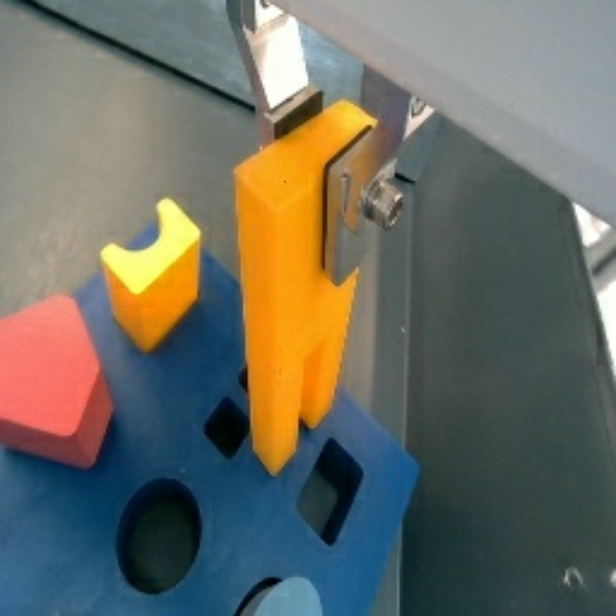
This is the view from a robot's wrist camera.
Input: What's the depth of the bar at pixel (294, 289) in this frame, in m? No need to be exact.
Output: Close to 0.15 m.
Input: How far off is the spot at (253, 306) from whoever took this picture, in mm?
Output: Roughly 152 mm.
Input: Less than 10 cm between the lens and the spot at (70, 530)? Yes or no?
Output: no
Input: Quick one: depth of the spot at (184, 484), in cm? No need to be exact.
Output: Maybe 21 cm.
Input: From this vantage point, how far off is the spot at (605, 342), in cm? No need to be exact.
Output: Close to 20 cm.
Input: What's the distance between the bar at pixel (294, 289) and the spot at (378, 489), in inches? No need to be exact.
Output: 5 in or so.
